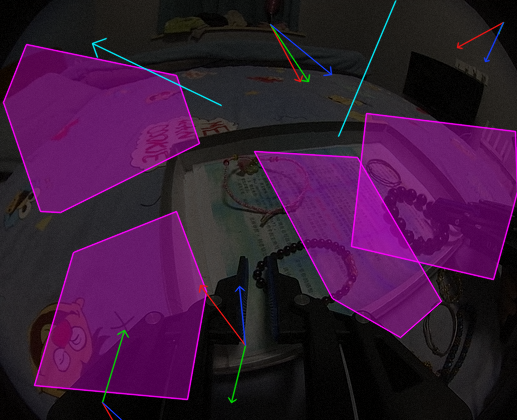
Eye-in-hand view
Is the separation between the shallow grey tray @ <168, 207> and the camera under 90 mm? no
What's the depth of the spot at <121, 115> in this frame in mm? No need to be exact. ~344 mm
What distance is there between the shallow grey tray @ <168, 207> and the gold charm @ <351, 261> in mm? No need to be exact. ~138 mm
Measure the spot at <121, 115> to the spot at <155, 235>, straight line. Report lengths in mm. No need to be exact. ~401 mm
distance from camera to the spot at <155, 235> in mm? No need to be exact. ~144 mm
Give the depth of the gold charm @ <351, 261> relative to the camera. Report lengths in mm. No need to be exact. ~130 mm
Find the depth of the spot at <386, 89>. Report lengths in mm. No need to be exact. ~1357 mm
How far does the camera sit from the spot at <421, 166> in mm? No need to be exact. ~194 mm
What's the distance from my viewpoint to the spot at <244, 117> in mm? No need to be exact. ~300 mm
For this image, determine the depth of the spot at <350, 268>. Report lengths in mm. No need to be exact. ~128 mm
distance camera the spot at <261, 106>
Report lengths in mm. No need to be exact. ~347 mm
